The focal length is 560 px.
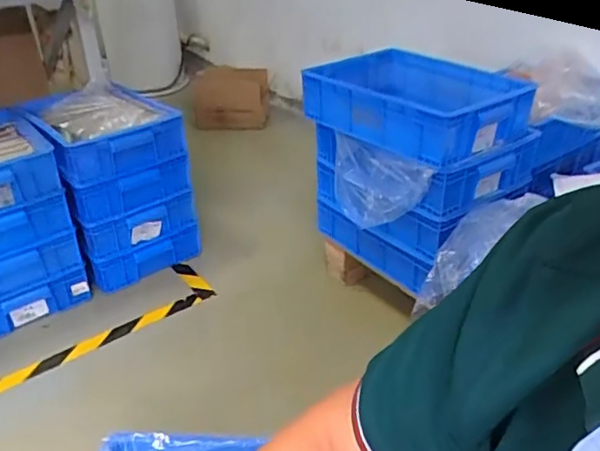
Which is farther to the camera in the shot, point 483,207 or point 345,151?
point 345,151

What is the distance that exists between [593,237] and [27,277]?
1.294m

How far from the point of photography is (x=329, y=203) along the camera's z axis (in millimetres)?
1351

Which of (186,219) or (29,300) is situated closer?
(29,300)

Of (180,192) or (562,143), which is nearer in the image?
(562,143)

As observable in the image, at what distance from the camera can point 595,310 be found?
232 mm

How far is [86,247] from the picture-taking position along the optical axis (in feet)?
4.439

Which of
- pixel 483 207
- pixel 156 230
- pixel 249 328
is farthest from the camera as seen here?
pixel 249 328

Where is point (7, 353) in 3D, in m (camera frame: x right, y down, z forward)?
(-0.688, 0.300, 1.321)

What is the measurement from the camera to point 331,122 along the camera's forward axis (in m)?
1.191

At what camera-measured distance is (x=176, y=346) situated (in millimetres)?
1469

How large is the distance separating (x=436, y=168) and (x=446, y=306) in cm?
73.1

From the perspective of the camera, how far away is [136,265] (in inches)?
57.03

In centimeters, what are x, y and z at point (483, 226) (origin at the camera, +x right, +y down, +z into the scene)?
(32.6, 0.2, 99.7)

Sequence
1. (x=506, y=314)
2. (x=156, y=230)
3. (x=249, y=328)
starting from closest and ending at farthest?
(x=506, y=314) < (x=156, y=230) < (x=249, y=328)

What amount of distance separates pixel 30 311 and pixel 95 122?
0.471 metres

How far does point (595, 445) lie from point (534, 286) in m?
0.078

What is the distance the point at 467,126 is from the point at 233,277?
99.9cm

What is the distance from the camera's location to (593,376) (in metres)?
0.218

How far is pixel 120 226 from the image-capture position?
1.384m

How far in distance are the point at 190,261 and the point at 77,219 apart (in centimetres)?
36.9

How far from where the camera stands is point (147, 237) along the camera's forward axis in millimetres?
1467

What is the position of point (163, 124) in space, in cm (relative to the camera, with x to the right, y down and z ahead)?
(-33.4, -24.7, 137.1)
